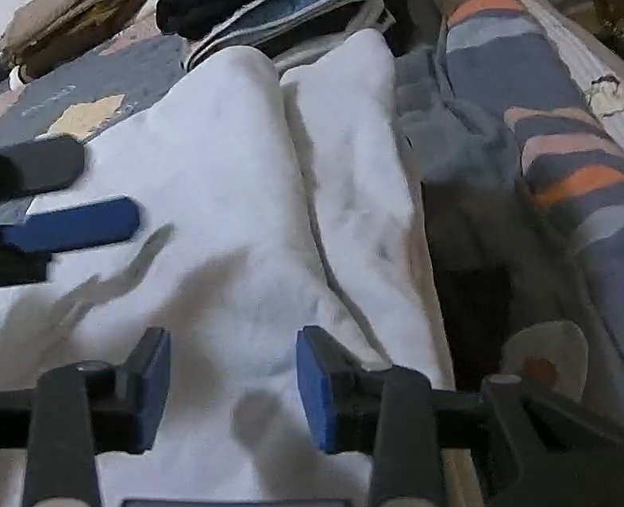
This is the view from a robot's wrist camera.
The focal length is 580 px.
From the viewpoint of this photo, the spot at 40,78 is 147.6 centimetres away.
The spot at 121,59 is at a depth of 115.7 centimetres.
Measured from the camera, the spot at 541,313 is 28.6 centimetres away.
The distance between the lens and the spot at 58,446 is 6.8 centimetres.
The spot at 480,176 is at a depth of 38.8 centimetres.
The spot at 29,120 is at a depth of 112.1 centimetres.
